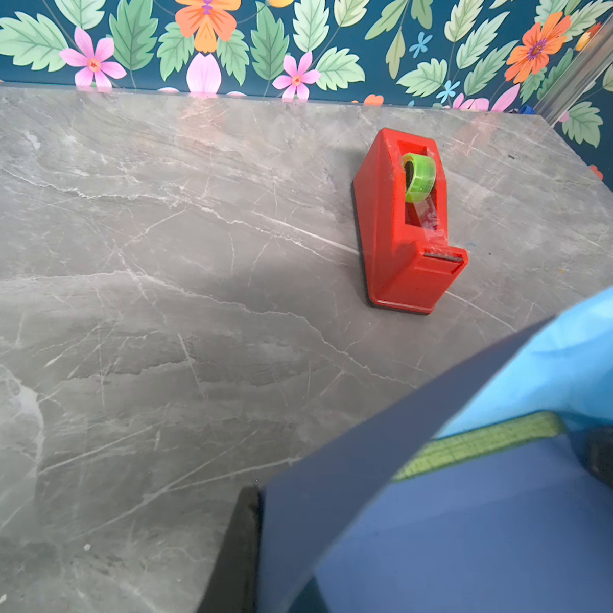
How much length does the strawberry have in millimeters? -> I don't see the strawberry anywhere in the frame.
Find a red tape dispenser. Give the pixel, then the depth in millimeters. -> (404,223), 284mm
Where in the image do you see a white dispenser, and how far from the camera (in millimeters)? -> I'd need a view that shows the white dispenser, and this one doesn't.
